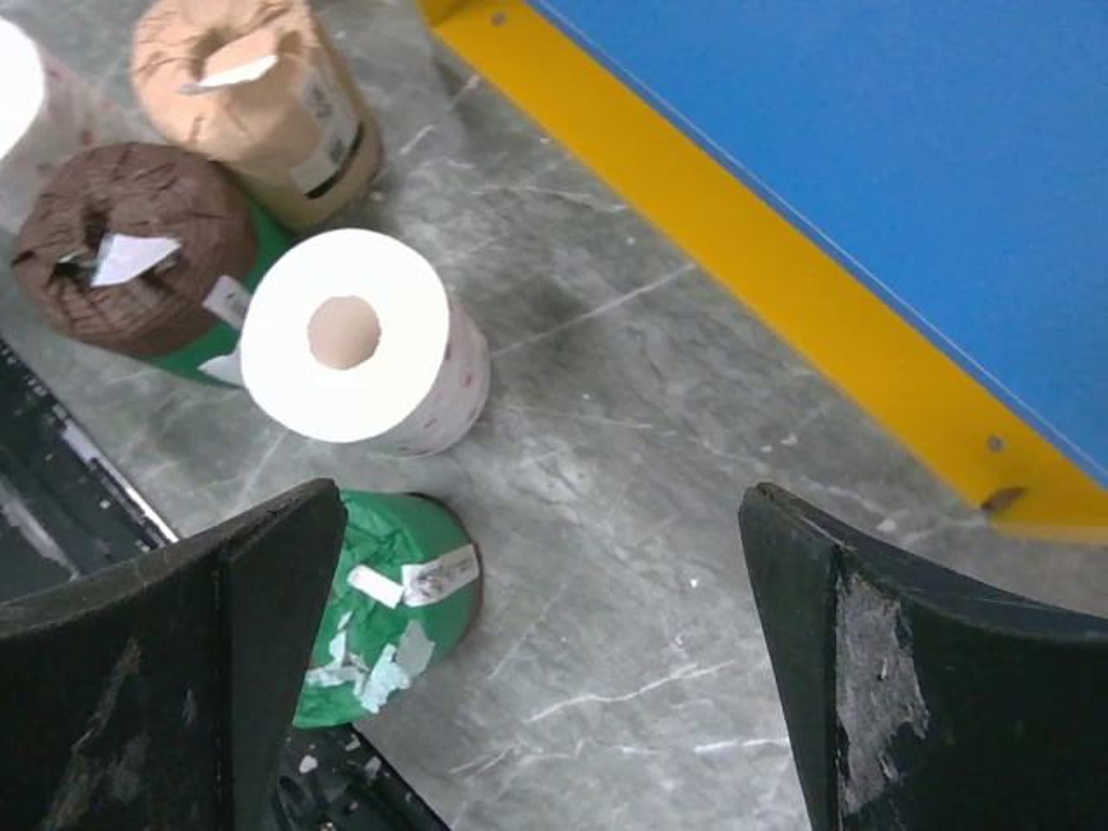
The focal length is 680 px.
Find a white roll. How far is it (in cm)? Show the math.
Pixel: (364, 350)
Edges: (347, 442), (392, 239)
Size in the image = √((392 - 347)² + (442 - 239)²) = 208 px
True size ≈ 10.4 cm
Depth = focal length × true size / size in the image = 680 × 10.4 / 208 = 34.0 cm
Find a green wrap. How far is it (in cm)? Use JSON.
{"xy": [374, 648], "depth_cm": 30.3}
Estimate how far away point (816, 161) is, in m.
0.30
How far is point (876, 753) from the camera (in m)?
0.09
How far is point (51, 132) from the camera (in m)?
0.38
